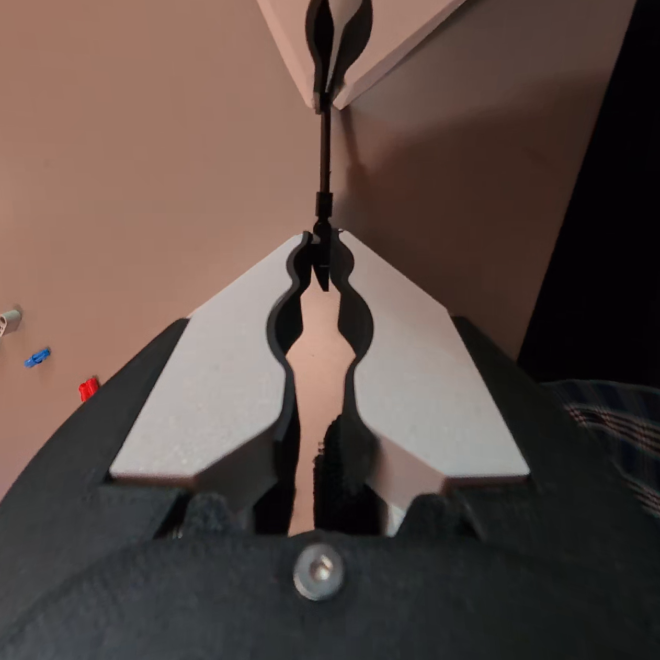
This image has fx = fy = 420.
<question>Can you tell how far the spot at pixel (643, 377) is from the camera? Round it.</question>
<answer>Roughly 13 cm.</answer>
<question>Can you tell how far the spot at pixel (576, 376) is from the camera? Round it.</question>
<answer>Roughly 14 cm.</answer>
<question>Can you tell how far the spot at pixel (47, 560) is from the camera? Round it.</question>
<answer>Roughly 6 cm.</answer>
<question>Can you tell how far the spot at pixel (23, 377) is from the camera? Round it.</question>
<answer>Roughly 24 cm.</answer>
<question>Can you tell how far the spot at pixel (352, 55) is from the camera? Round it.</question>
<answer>Roughly 10 cm.</answer>
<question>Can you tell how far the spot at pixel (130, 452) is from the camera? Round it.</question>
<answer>Roughly 7 cm.</answer>
